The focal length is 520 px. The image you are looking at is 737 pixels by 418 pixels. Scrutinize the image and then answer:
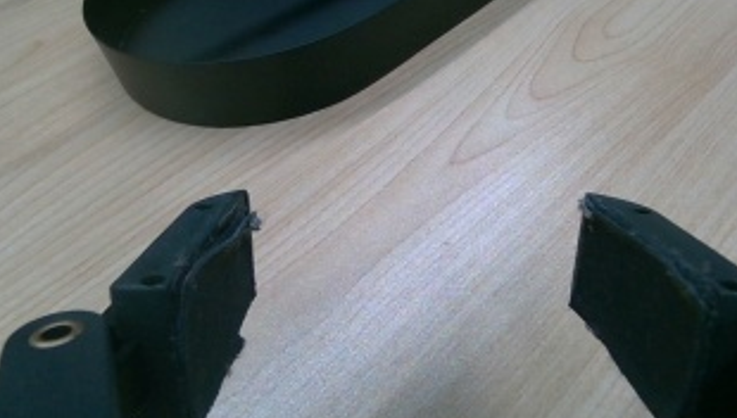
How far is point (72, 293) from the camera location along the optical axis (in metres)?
0.17

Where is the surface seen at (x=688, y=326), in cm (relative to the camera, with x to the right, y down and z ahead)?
(4.3, 1.6, 7.0)

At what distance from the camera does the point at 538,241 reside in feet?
0.52

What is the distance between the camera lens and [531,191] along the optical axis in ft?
0.56

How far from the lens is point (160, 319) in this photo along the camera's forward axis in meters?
0.07

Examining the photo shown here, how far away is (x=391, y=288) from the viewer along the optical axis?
0.15 m

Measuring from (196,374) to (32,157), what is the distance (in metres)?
0.18

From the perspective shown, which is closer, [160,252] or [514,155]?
[160,252]

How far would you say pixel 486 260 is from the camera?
15.5cm

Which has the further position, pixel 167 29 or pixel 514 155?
pixel 167 29

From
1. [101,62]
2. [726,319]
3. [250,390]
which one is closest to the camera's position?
[726,319]

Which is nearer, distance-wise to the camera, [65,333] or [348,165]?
[65,333]

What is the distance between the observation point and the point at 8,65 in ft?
0.84

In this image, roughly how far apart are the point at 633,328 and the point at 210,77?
0.526 feet

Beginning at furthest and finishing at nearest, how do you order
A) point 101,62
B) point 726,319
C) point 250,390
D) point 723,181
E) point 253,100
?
point 101,62 > point 253,100 > point 723,181 > point 250,390 > point 726,319

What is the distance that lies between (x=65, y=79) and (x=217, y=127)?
9.6 centimetres

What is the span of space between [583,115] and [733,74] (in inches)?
2.40

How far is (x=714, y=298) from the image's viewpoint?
0.07 meters

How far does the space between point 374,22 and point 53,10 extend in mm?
211

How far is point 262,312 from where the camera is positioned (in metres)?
0.15

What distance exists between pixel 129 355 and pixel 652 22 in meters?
0.23

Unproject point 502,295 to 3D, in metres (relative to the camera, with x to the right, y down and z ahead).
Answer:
(0.038, 0.025, 0.147)

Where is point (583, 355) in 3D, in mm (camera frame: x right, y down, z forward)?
(56, 38, 134)
